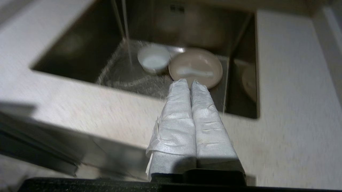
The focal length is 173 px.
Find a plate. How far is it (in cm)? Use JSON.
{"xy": [196, 69], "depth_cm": 61.8}
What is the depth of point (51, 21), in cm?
45.1
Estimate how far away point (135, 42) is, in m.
0.70
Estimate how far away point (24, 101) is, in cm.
30.4
